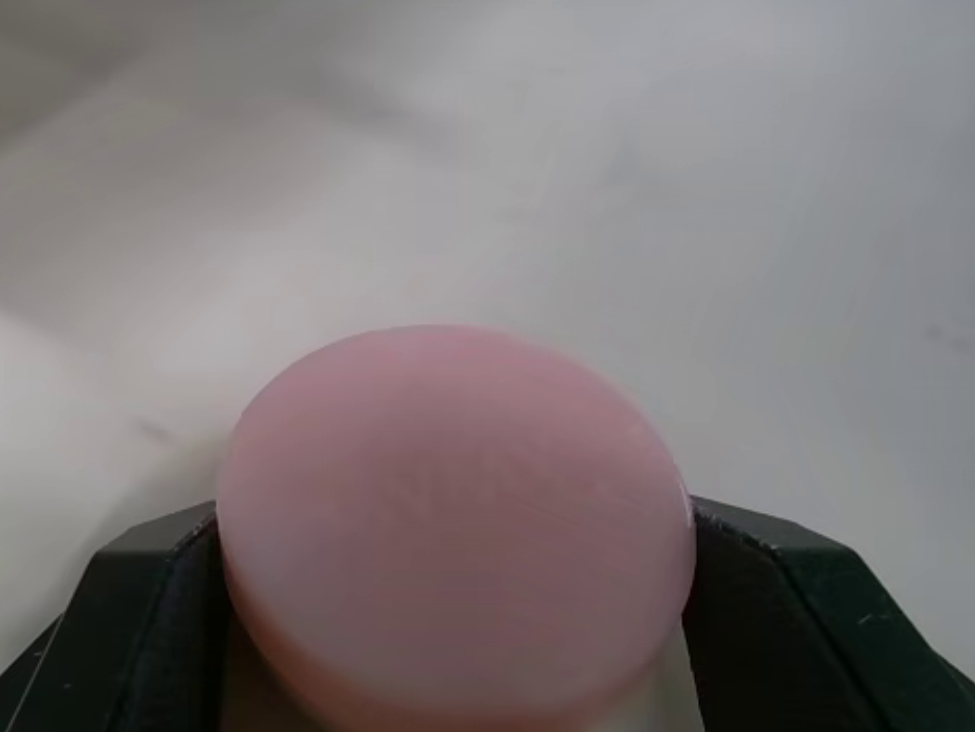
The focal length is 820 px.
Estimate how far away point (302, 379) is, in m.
0.101
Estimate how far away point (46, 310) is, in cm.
12.5
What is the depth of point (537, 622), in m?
0.081
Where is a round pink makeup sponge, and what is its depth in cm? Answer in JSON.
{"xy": [454, 537], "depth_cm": 8.5}
